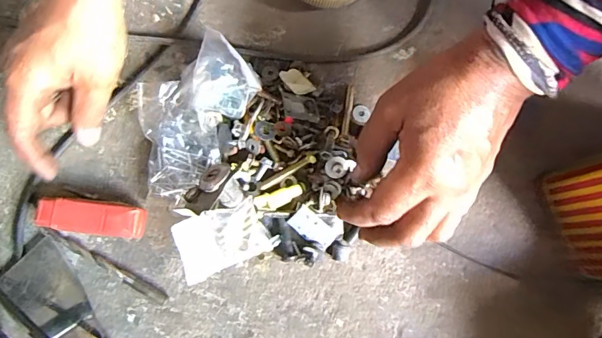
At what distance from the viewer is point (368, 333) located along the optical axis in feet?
1.169

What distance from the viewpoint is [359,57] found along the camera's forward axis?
15.84 inches

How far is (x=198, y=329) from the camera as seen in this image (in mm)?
345

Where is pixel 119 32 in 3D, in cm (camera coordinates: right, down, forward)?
(-13.0, -9.8, 28.7)

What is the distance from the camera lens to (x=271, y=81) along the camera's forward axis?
1.255 ft

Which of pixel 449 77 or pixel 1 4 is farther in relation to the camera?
pixel 1 4

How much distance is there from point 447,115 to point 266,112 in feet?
0.534

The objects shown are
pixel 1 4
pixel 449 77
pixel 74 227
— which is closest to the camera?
pixel 449 77

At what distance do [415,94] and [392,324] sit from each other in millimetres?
197

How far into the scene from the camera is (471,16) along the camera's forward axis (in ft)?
1.400

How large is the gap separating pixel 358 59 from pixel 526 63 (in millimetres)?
180

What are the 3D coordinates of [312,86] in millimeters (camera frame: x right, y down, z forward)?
(9, -74, 374)

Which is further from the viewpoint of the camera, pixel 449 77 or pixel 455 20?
pixel 455 20

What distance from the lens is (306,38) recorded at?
15.90 inches

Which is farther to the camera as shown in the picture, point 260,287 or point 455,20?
point 455,20

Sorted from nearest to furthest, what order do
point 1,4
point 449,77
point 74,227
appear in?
point 449,77
point 74,227
point 1,4

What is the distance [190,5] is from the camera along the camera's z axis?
399 mm

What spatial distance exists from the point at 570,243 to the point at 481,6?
235 mm

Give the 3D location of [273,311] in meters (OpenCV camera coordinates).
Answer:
(-0.025, 0.118, 0.352)

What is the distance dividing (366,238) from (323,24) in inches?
8.31

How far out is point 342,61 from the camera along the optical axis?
40.1cm

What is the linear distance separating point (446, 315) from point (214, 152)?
0.773ft

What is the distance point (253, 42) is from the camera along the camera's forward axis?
1.305 feet
